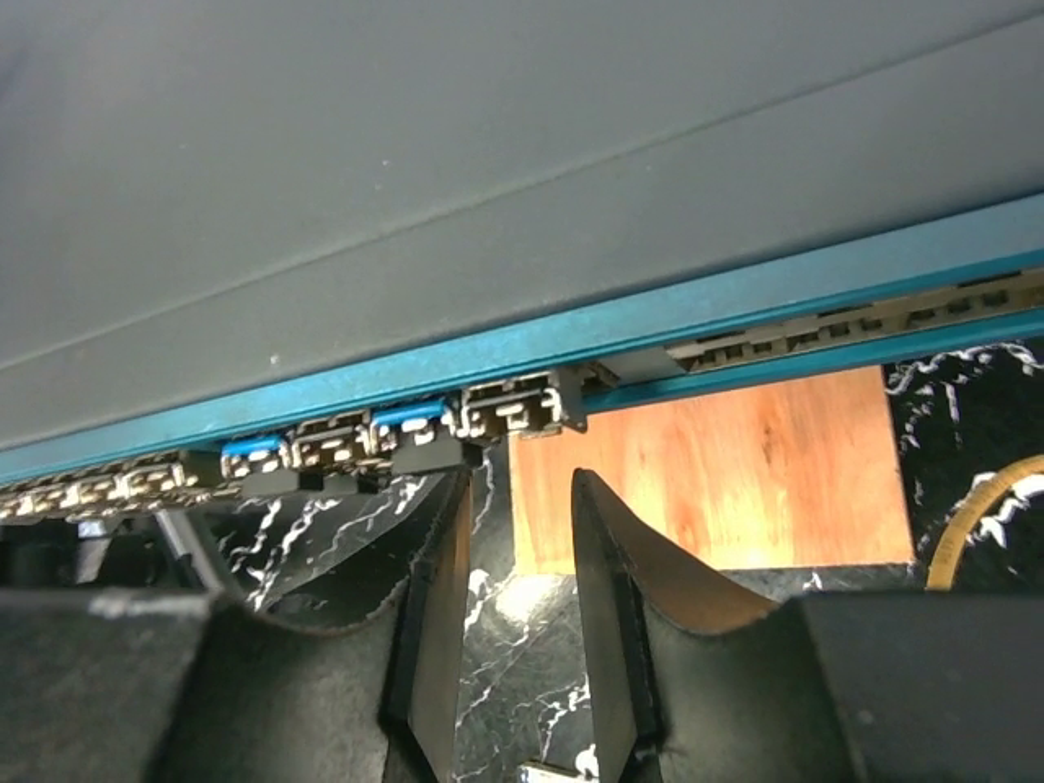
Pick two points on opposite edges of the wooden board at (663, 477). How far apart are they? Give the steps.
Physical size ≈ 22.1 cm
Edge pixels: (513, 486), (897, 464)
Apparent size = √((897 − 513)² + (486 − 464)²) = 385 px
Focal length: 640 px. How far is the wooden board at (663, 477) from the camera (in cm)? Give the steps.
Distance from the camera = focal length × physical size ÷ apparent size = 640 × 22.1 ÷ 385 = 36.7 cm
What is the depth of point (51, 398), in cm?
10.9
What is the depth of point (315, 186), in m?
0.089
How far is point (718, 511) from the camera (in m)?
0.351
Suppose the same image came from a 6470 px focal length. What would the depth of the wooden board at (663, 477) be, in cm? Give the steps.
Distance from the camera = focal length × physical size ÷ apparent size = 6470 × 22.1 ÷ 385 = 371.4 cm
